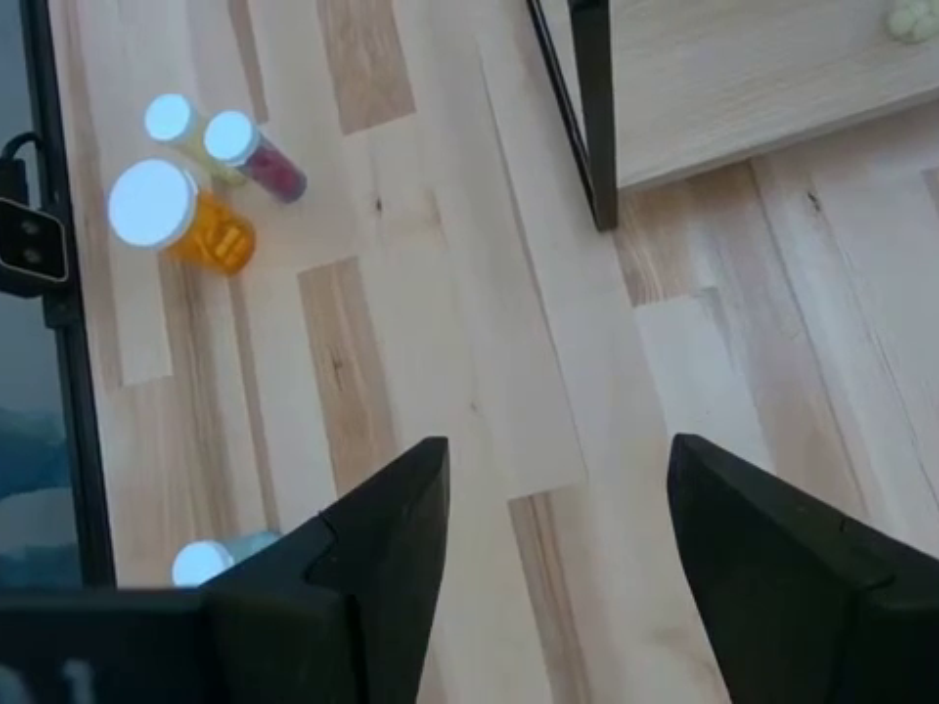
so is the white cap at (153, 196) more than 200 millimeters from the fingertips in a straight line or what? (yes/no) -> Yes.
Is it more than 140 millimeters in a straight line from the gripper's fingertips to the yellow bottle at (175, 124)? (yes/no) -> Yes.
